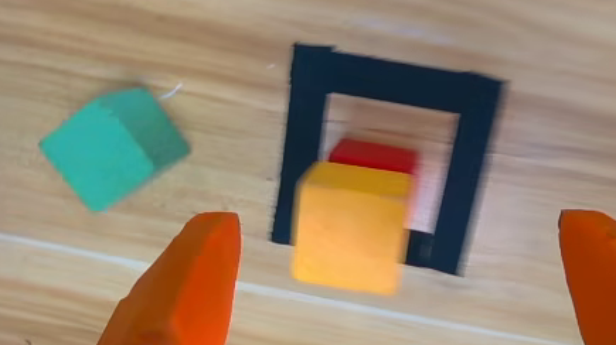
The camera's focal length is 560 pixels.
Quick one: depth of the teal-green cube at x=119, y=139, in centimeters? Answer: About 24.2 centimeters.
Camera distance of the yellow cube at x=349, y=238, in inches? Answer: About 8.0 inches.
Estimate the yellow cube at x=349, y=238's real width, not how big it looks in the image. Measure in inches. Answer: About 1.6 inches.
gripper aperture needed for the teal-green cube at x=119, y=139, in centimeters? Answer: About 5.4 centimeters.
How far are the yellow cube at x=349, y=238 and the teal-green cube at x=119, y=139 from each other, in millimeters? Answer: About 117 millimeters.
